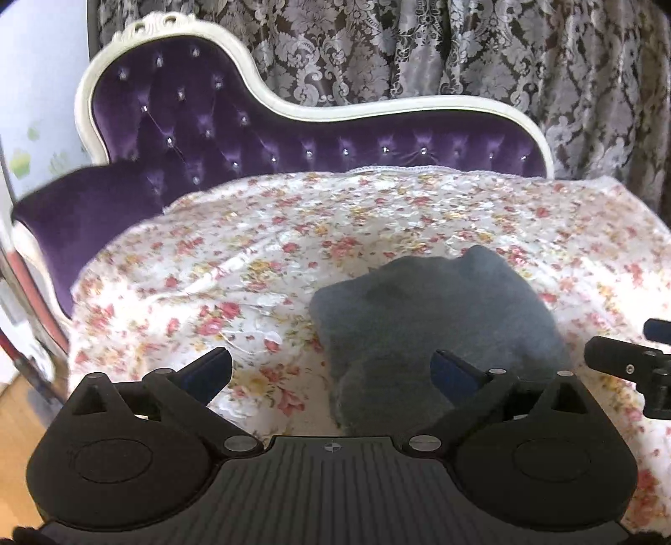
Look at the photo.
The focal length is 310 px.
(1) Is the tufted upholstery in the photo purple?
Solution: Yes, it is purple.
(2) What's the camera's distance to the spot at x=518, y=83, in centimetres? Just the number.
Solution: 60.2
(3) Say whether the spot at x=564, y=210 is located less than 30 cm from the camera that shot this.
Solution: No.
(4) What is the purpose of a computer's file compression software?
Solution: File compression software reduces the amount of storage space that files occupy.
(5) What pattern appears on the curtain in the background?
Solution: The curtain bears an ornate, damask-like pattern of scrolling foliage.
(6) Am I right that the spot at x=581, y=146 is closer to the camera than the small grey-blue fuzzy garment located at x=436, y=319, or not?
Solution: No.
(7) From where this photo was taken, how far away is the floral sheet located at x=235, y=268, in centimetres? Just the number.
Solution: 41.0
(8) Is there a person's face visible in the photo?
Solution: No, there is not.
